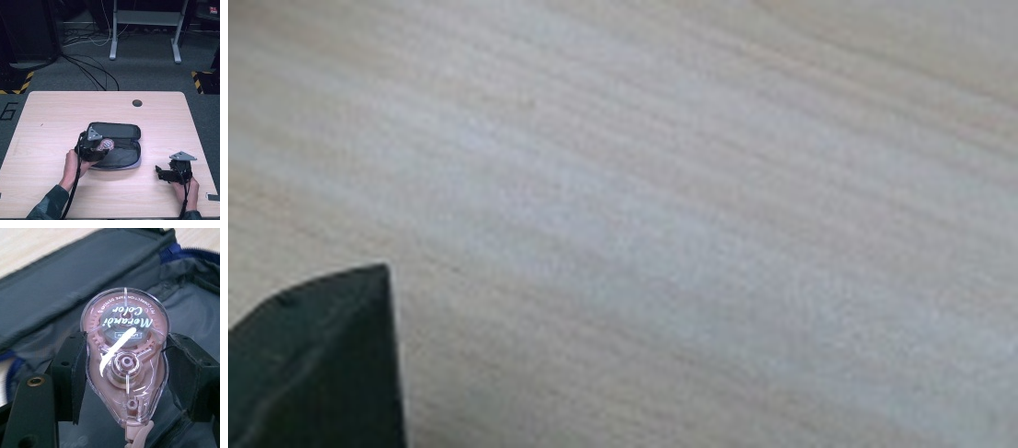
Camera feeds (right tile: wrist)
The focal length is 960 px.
From the look of it, pixel (735, 182) is 12.1 cm from the camera.
Pixel (875, 108) is at a depth of 12.5 cm.
Pixel (612, 23) has a depth from the camera of 13.5 cm.
Pixel (945, 292) is at a depth of 11.1 cm.
The segment joining pixel (370, 424) and pixel (735, 182) has a length of 5.8 cm.
From where the picture was taken, pixel (699, 138) is about 12.4 cm away.
The distance from the camera to pixel (370, 424) is 8.1 cm.
